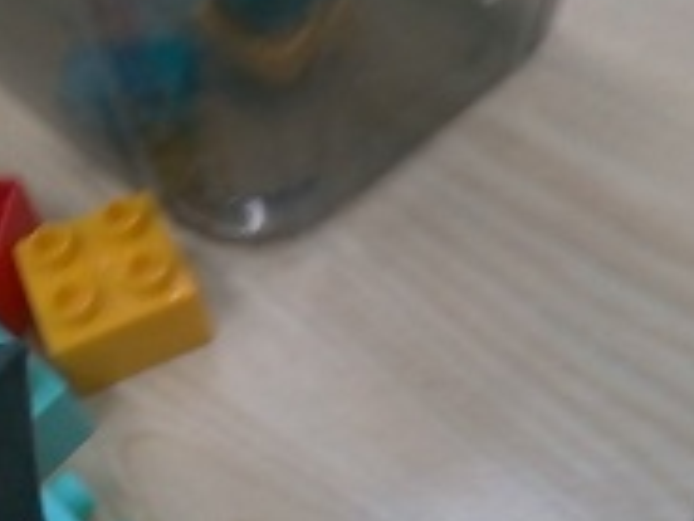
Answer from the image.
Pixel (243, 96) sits 15.2 centimetres from the camera.
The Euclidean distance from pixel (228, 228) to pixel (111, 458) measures 5.7 centimetres.
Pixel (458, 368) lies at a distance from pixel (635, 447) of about 3.8 centimetres.
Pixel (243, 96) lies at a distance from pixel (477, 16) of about 6.6 centimetres.
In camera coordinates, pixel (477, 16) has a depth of 19.0 centimetres.
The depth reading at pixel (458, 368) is 17.3 centimetres.
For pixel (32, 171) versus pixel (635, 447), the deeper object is pixel (32, 171).
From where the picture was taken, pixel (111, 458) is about 16.2 centimetres away.
